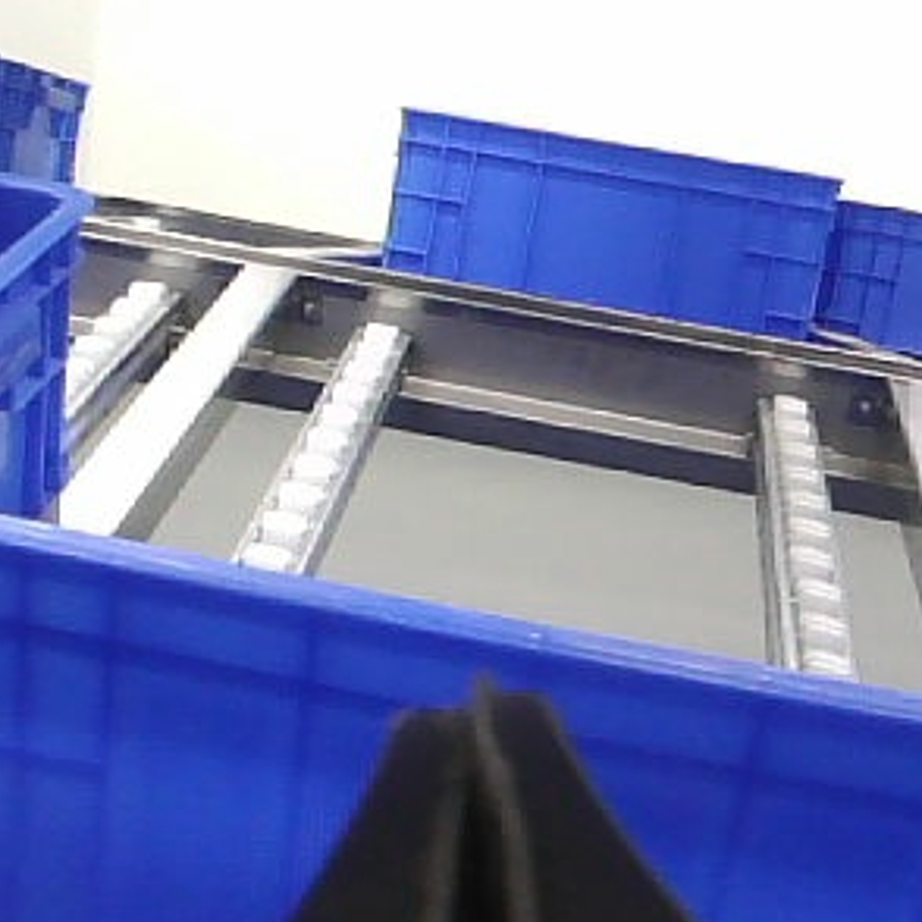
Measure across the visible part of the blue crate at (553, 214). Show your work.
Physical size ≈ 42.4 cm
Opposite edges: (396, 189), (820, 260)
Apparent size = √((820 - 396)² + (260 - 189)²) = 430 px
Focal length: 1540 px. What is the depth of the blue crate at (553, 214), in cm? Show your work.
Depth = focal length · physical size / apparent size = 1540 · 42.4 / 430 = 151.9 cm
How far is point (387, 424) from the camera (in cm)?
114.5
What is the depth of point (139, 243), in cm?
118.3
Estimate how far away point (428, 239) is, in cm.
154.8
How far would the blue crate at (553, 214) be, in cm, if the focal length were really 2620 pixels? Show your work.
Depth = focal length · physical size / apparent size = 2620 · 42.4 / 430 = 258.3 cm
